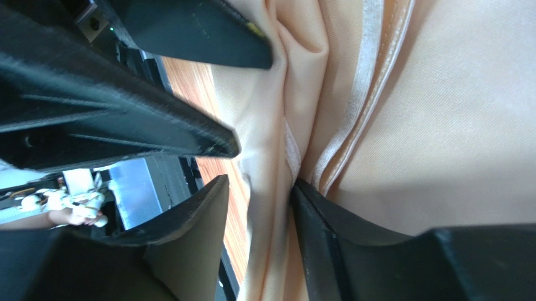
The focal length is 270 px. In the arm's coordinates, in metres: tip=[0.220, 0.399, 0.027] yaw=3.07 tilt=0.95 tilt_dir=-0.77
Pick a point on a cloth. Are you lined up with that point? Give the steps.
Cloth: pixel (386, 113)
Spot straight below the gripper: (263, 180)
Offset right in the image ≈ 0.057 m
Offset up in the image ≈ 0.043 m
Image right, in the arm's axes = (cos(yaw), sin(yaw)) = (cos(3.07), sin(3.07)) = (-0.997, 0.072)
Image up, in the arm's axes = (-sin(yaw), cos(yaw)) = (-0.072, -0.997)
Move = offset right × image right + offset up × image up = 0.057 × (-0.997, 0.072) + 0.043 × (-0.072, -0.997) = (-0.060, -0.039) m
Target = tip + move = (0.220, 0.399) + (-0.060, -0.039) = (0.160, 0.360) m
Length of the move = √((-0.060)² + (-0.039)²) = 0.072 m
Lined up (within 0.02 m)? 0.072 ≥ 0.02, so no
